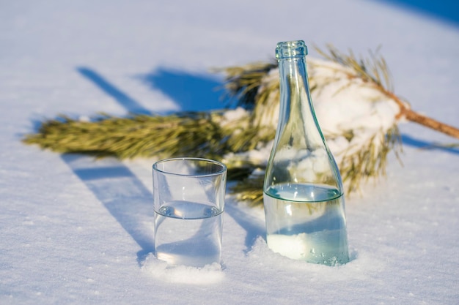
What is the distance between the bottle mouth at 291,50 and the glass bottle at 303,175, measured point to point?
Roughly 134 mm.
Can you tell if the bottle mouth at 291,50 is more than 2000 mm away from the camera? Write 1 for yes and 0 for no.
0
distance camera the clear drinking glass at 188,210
Roughly 901 mm.
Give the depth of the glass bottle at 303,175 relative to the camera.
Roughly 936 mm.
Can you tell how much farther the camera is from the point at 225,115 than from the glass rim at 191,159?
Roughly 270 mm.
